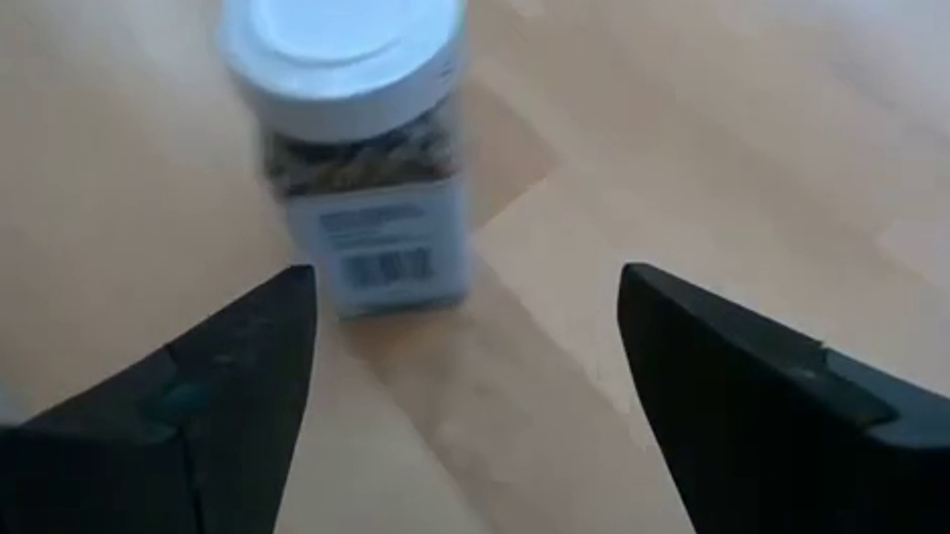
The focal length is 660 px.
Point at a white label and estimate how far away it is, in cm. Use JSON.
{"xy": [378, 236], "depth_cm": 15.6}
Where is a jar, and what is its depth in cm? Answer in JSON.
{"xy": [343, 27], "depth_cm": 12.0}
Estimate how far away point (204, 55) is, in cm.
27.0
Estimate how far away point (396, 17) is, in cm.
12.0
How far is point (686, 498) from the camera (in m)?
0.085
